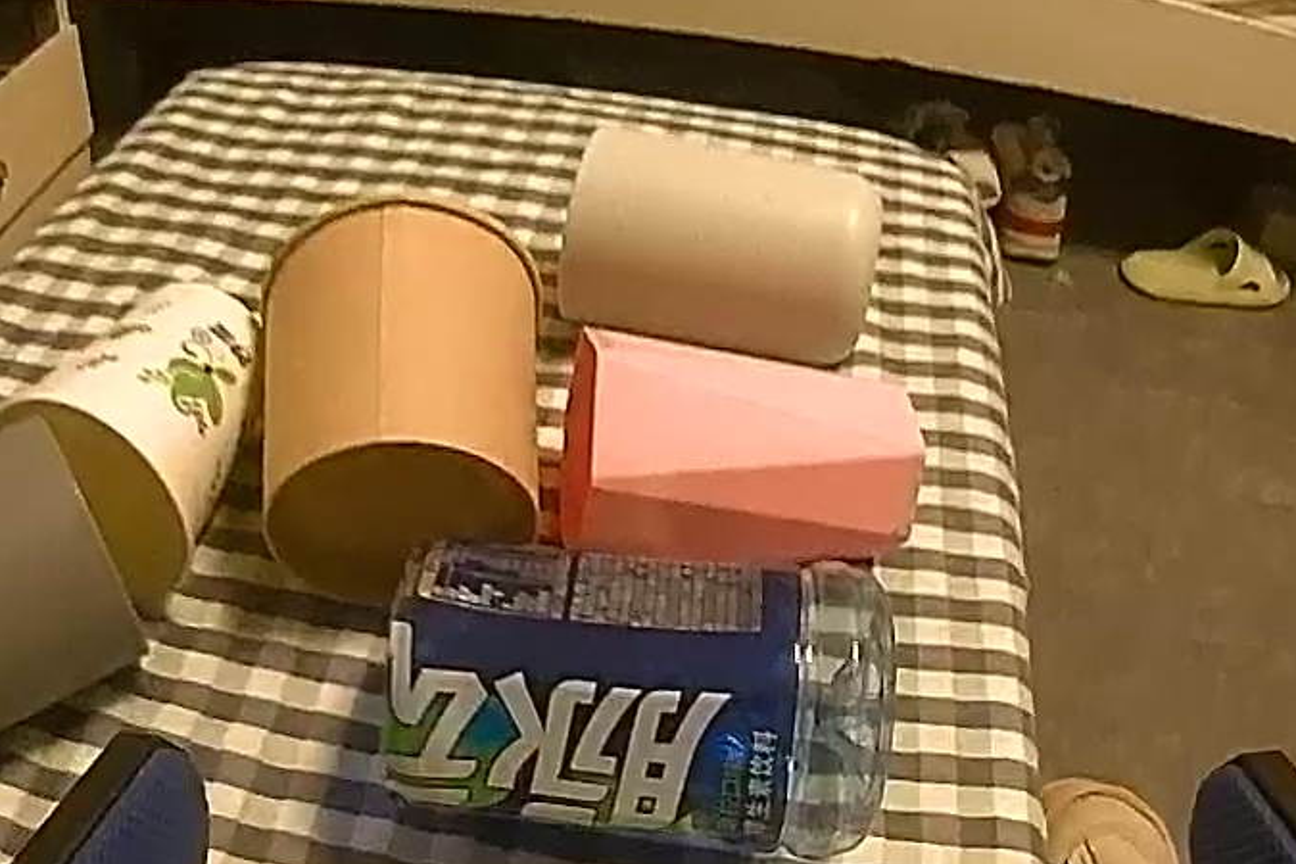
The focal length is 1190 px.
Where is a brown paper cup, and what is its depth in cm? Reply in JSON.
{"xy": [400, 398], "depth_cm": 28.4}
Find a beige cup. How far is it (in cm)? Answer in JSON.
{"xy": [717, 244], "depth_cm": 38.1}
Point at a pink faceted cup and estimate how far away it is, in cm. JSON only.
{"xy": [736, 446], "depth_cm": 31.3}
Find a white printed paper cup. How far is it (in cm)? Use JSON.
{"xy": [150, 417], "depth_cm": 28.7}
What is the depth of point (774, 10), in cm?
124.0
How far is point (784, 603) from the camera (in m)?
0.253
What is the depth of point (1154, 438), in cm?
123.2
